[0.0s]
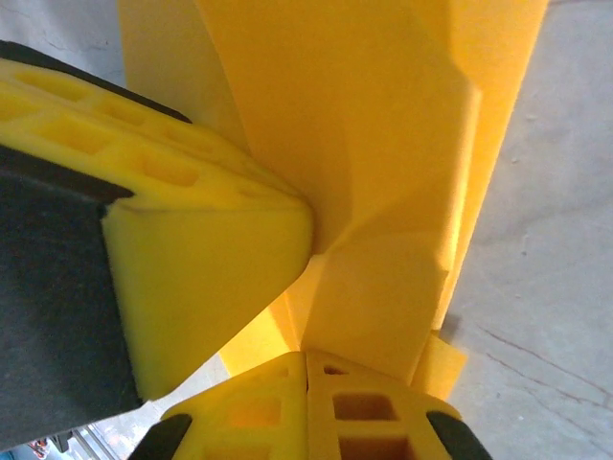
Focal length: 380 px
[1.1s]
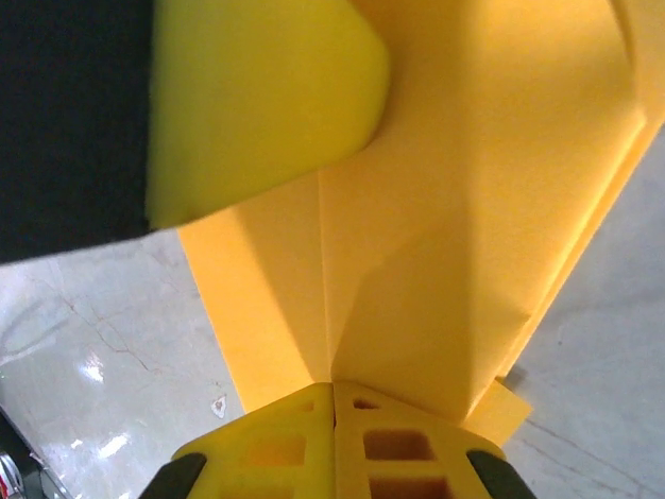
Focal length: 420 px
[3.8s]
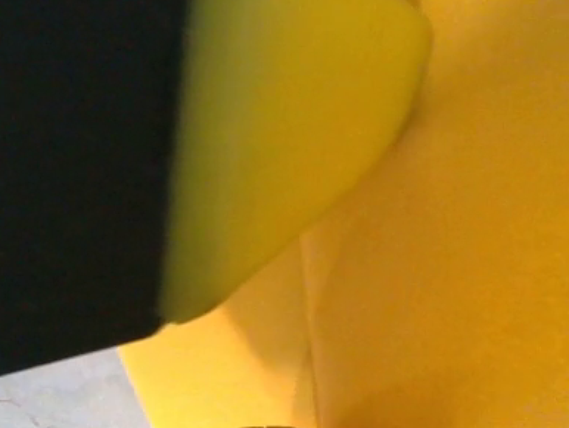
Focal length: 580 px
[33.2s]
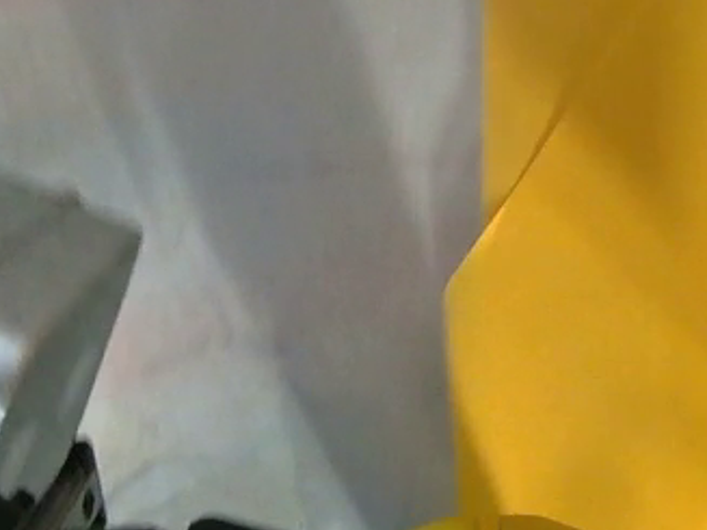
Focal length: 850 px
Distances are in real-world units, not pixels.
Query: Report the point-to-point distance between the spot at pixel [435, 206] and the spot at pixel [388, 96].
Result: 20 millimetres
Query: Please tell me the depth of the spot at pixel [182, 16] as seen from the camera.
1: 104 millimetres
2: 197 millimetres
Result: 2
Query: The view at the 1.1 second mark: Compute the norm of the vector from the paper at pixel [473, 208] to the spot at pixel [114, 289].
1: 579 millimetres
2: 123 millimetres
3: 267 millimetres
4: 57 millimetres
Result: 2
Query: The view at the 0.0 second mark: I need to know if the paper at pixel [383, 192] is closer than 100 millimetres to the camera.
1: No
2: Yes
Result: 2
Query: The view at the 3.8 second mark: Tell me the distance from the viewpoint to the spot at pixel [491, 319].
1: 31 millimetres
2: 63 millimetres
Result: 2
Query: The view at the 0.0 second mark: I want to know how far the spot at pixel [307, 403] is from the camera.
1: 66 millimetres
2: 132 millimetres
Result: 1
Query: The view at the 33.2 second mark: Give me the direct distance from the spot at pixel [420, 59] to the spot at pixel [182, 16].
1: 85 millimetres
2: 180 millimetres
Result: 1
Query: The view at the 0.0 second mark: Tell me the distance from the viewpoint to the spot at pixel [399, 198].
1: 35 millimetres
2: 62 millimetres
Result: 2
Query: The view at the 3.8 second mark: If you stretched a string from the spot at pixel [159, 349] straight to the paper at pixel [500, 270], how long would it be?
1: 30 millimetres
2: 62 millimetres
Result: 2
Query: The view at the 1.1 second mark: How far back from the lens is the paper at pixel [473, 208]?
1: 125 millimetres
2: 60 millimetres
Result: 2
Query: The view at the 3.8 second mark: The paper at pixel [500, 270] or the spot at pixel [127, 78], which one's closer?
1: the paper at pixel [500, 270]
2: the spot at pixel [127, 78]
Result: 2
